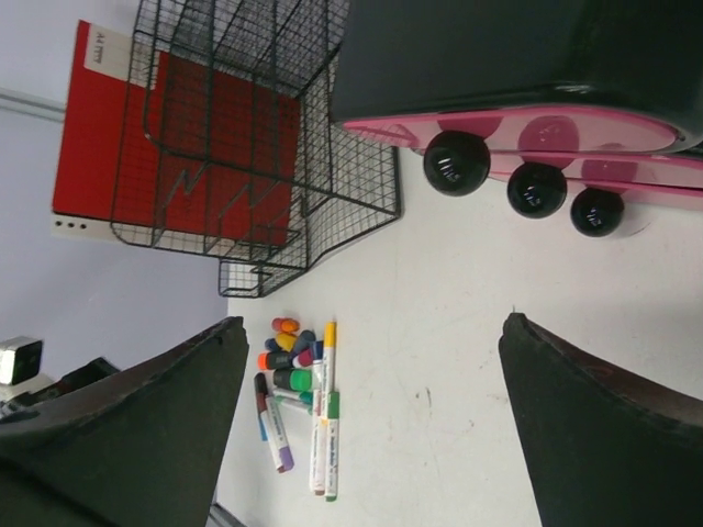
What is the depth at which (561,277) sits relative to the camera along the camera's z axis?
326mm

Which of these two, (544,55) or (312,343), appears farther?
(312,343)

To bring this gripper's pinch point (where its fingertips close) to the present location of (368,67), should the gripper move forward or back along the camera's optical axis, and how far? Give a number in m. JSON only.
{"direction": "forward", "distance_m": 0.076}

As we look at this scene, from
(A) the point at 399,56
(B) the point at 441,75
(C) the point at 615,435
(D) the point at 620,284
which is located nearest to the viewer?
(C) the point at 615,435

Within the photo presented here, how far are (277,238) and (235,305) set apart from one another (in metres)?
0.250

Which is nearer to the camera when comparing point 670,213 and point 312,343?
point 670,213

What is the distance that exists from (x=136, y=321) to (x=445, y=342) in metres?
0.699

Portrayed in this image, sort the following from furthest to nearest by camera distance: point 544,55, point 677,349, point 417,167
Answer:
point 417,167, point 677,349, point 544,55

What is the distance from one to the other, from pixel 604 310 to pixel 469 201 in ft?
0.516

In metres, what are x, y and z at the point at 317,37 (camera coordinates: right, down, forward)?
(-0.046, -0.313, 0.662)

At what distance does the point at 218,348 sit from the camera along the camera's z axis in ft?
0.398

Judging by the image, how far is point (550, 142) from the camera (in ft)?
0.596

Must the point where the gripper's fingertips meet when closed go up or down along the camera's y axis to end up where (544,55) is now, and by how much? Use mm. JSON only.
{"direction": "up", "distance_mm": 81}

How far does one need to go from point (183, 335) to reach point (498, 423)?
29.54 inches

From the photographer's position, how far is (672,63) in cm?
12.5

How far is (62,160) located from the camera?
0.575m

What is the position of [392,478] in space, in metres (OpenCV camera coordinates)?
(0.041, 0.210, 0.459)

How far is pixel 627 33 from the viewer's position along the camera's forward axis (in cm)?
12.5

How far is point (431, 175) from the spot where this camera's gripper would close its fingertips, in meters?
0.091

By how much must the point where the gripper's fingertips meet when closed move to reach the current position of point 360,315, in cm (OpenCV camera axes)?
(0.4, 4.0, 39.2)

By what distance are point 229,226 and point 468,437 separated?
44.6cm

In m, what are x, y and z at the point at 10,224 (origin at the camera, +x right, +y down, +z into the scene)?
(-0.576, -0.066, 0.829)

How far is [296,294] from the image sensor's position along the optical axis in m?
0.696

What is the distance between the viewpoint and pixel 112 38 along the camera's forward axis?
0.606 metres

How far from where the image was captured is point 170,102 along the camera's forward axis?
64.0cm

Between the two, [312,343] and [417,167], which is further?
[312,343]
